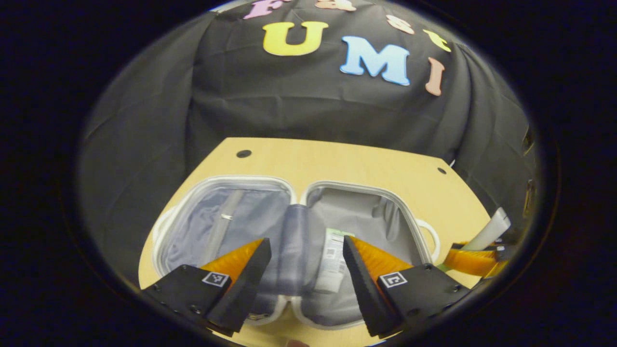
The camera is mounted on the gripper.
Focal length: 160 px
In terms of distance to the camera, between the spot at pixel <392, 111> and the small white suitcase seen at <286, 188> the larger belongs to the spot at pixel <392, 111>.
The estimated depth of the spot at pixel <237, 281> from the camera is seven centimetres.
Measured from the camera, the spot at pixel <414, 133> is eighty-three centimetres away.
As the crow flies, the small white suitcase seen at <286, 188> to the spot at pixel <414, 133> is ninety-eight centimetres.
The 3D distance between the spot at pixel <358, 227> and the spot at pixel <315, 102> comes to seventy-seven centimetres.
The distance of the spot at pixel <392, 111> from the spot at pixel <185, 177> is about one hundred fifty-two centimetres.
The distance of the spot at pixel <233, 161> from the spot at pixel <237, 281> is about fifty-one centimetres.
The camera sees the spot at pixel <233, 161> at a depth of fifty centimetres.
